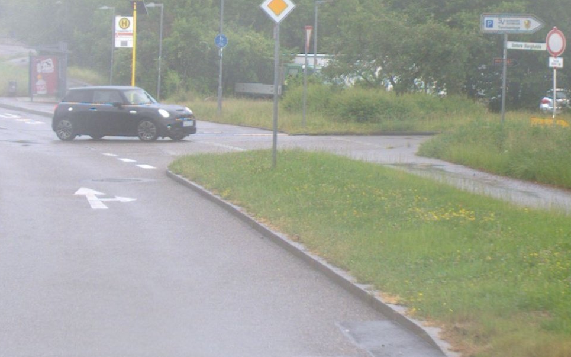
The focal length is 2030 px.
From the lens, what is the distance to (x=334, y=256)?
1894 cm

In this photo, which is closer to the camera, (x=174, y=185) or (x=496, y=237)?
(x=496, y=237)

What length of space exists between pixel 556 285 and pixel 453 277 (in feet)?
4.27

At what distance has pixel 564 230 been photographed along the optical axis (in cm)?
1871

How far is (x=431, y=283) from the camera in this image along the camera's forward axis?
51.0 feet

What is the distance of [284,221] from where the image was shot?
2378 centimetres

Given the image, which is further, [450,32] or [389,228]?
[450,32]

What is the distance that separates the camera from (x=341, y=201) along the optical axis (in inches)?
997

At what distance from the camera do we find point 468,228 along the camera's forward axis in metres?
19.9

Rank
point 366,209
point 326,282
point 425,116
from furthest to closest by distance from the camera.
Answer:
1. point 425,116
2. point 366,209
3. point 326,282

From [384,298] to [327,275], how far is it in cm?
309

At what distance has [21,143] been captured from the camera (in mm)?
19702

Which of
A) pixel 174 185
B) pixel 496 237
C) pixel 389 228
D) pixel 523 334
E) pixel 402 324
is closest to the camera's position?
pixel 523 334

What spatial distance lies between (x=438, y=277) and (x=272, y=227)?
26.6 feet

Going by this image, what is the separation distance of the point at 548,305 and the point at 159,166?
1046 inches

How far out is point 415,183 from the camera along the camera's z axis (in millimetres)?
27307

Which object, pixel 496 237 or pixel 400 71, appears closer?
pixel 496 237

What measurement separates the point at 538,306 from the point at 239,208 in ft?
49.3

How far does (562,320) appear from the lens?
42.9 feet

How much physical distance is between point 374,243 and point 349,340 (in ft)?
18.7

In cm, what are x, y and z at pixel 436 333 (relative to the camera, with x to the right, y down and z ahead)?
(97, 99, 1315)

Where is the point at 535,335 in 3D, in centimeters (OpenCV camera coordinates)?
(151, 95, 1239)

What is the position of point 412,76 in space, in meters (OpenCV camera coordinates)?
(3.73, -2.96, 59.61)
